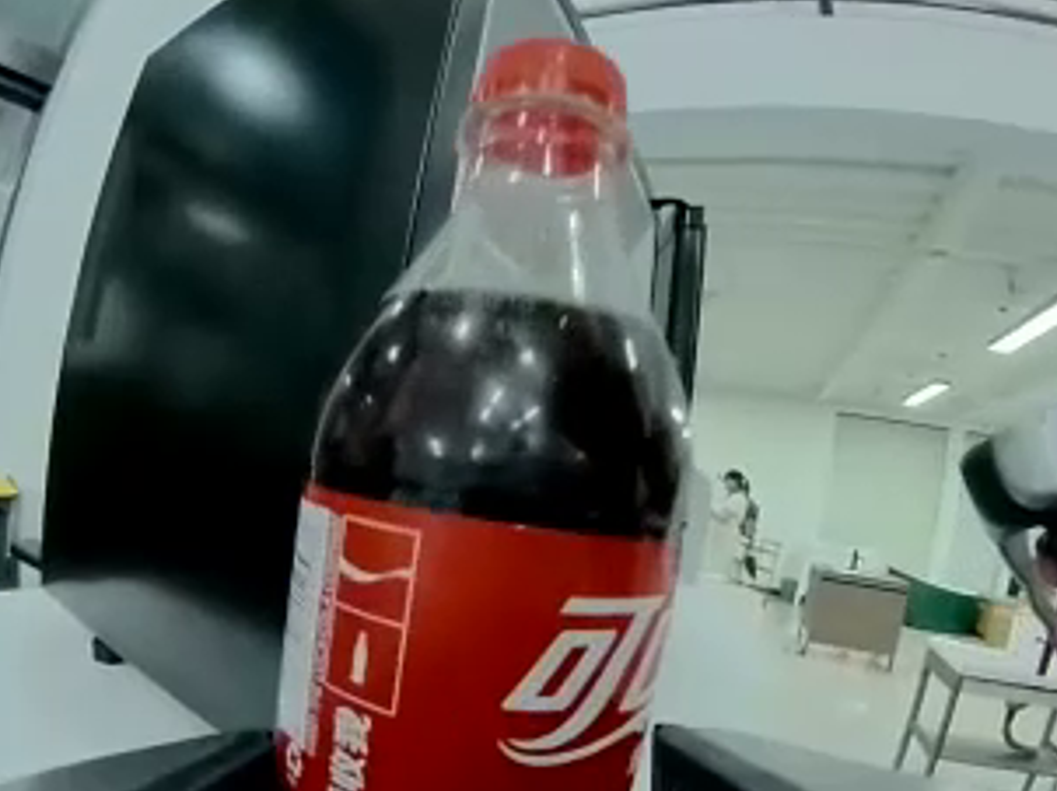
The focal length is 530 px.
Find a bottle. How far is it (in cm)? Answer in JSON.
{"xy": [484, 530], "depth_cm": 7.3}
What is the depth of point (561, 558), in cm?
7.4
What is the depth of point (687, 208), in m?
0.521
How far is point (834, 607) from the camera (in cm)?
383.0
